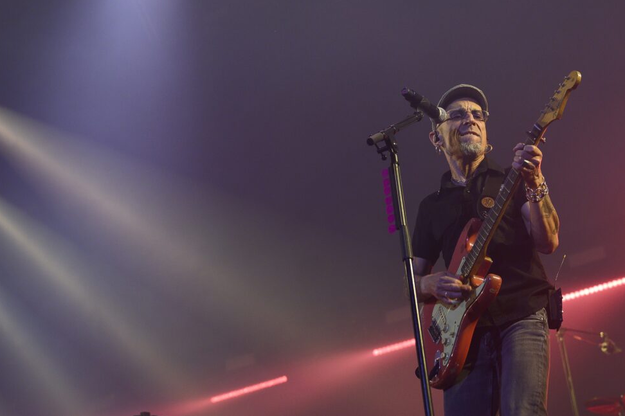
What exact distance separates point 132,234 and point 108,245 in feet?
1.43

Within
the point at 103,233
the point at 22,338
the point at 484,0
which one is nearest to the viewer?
the point at 484,0

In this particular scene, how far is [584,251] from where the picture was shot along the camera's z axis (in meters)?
8.69

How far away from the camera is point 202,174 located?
7.06 metres

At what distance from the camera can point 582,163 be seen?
23.6 feet

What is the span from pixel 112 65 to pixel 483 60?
3299mm

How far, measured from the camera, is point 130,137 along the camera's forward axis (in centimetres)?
640

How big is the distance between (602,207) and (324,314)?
4.38 metres

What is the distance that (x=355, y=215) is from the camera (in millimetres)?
7950

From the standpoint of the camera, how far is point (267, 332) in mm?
10266

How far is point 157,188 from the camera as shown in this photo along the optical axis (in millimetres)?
7193

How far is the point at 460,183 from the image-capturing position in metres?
2.85

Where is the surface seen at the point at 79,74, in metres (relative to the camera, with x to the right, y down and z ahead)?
(-2.07, -1.19, 5.58)

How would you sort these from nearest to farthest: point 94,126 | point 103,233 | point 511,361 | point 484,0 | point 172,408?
1. point 511,361
2. point 484,0
3. point 94,126
4. point 103,233
5. point 172,408

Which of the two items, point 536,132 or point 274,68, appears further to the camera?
point 274,68

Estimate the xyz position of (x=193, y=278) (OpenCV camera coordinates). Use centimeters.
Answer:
(-171, 102, 905)

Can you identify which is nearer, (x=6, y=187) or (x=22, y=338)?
(x=6, y=187)

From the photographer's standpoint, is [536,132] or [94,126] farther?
[94,126]

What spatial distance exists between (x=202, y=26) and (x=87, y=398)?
8552 millimetres

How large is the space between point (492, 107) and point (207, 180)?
3185mm

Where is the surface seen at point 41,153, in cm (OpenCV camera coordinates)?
(-281, -57, 654)

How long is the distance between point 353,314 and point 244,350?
2.12 metres

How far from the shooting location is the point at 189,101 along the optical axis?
5.95 meters
